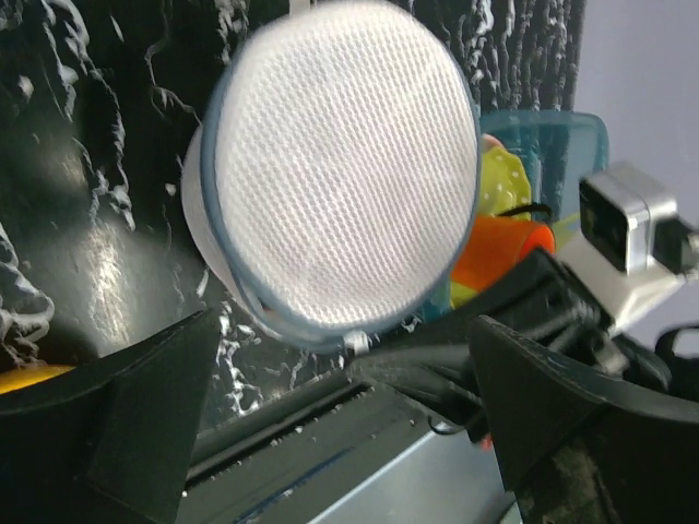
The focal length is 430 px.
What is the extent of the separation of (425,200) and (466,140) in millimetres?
44

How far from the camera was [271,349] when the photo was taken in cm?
36.9

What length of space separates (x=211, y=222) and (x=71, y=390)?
0.356ft

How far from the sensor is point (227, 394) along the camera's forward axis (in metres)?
0.348

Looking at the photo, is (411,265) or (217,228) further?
(411,265)

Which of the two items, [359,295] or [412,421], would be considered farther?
[412,421]

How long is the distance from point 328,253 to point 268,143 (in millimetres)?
59

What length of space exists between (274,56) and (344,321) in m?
0.128

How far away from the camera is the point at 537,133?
0.591 metres

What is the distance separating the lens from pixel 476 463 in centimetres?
69.2

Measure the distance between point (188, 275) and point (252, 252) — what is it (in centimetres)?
13.8

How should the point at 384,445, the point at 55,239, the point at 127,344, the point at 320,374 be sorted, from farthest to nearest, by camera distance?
the point at 384,445 → the point at 320,374 → the point at 127,344 → the point at 55,239

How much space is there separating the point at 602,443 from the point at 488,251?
37.5 centimetres

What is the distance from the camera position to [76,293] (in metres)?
0.259

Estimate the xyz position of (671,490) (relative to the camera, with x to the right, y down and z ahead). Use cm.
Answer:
(4.5, 3.1, 5.9)

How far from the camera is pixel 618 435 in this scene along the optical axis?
6.9 centimetres

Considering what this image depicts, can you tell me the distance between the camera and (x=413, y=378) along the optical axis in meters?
0.234

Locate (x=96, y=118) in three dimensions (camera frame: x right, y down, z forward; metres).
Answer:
(-0.149, -0.086, 0.246)

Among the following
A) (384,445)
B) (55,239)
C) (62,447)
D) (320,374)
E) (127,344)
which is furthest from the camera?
(384,445)

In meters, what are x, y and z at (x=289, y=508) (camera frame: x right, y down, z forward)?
(-0.061, 0.241, 0.420)

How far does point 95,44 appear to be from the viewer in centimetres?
23.8

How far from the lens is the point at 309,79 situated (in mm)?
189

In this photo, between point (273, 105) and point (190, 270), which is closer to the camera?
point (273, 105)
